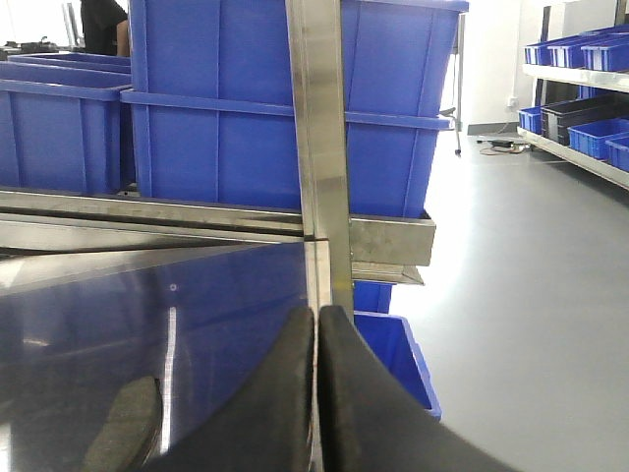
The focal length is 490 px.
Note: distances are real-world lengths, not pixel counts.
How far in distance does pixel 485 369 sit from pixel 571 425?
1.072 feet

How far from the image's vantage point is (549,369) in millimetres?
1725

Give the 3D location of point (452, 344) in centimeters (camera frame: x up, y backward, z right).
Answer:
(-47.4, -189.1, 53.4)

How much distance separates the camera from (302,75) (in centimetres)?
58.3

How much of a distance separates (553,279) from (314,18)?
7.085ft

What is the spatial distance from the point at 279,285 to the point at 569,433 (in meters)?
1.327

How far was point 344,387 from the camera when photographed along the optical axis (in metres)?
0.080

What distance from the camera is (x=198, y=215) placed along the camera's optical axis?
2.288ft

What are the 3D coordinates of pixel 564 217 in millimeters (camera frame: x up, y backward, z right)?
(26, -3029, 1545)

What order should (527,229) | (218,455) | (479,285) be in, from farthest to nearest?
(527,229)
(479,285)
(218,455)

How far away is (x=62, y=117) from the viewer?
695mm

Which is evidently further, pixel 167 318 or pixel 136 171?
pixel 136 171

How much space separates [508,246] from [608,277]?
1.694 feet

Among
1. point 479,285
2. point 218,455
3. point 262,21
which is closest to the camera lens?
point 218,455

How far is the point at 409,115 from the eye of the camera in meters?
0.701

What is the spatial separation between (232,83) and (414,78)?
0.254 metres

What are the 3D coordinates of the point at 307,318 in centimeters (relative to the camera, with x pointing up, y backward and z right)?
(-2.3, -11.5, -0.2)

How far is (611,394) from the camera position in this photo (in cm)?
158.2

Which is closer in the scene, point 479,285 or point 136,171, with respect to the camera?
point 136,171

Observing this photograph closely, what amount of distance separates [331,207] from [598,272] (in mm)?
2197

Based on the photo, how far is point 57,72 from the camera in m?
0.831

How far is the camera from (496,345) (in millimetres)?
1868

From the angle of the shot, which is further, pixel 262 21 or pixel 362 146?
pixel 362 146
